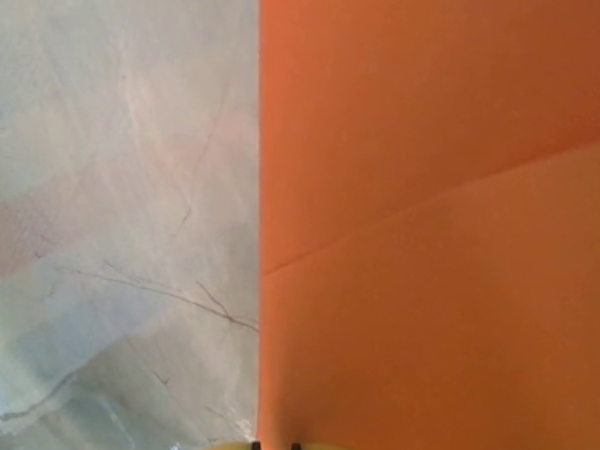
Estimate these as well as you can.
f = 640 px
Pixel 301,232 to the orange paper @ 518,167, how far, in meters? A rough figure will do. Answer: 0.03
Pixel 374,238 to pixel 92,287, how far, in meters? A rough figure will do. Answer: 0.09
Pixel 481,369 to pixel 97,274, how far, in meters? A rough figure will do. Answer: 0.09
